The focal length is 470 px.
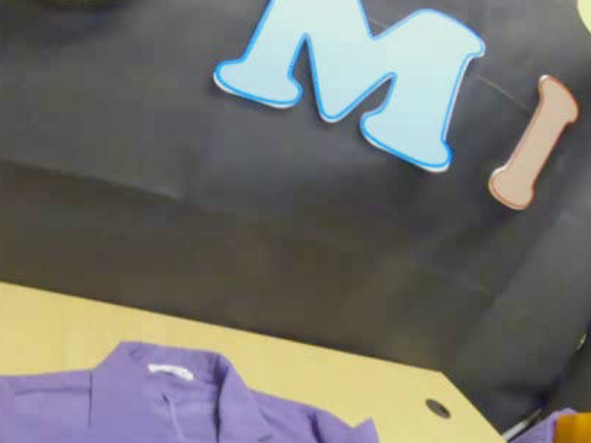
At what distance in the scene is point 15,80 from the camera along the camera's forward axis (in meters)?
0.557

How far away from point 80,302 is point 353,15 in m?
0.670

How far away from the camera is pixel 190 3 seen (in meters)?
0.599

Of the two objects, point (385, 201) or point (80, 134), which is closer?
point (80, 134)

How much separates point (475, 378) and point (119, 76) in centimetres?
99.2

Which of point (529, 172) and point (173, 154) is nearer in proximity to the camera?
point (173, 154)

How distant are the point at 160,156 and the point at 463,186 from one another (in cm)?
51.1

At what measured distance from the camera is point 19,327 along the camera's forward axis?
0.522m

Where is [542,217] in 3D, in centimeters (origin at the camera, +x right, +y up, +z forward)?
(51.4, 4.7, 87.4)

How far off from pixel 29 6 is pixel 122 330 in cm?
58.2

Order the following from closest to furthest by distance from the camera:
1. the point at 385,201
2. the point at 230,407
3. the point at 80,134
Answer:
the point at 230,407 < the point at 80,134 < the point at 385,201

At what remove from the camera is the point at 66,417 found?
0.373 meters

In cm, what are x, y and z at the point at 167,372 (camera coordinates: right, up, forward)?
(-16.0, -21.6, 54.0)

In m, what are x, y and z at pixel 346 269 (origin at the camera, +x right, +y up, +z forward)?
(0.088, -0.090, 0.792)

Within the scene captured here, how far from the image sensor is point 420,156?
2.439 feet

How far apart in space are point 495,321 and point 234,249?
0.613 meters

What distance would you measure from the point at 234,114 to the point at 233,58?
0.309 feet

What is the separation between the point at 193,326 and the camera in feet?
2.401

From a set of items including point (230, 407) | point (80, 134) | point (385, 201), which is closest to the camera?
point (230, 407)

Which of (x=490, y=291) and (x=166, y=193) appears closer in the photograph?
(x=166, y=193)

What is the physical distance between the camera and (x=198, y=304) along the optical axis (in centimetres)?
74.1

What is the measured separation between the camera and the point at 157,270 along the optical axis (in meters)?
0.699

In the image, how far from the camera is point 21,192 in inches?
23.53
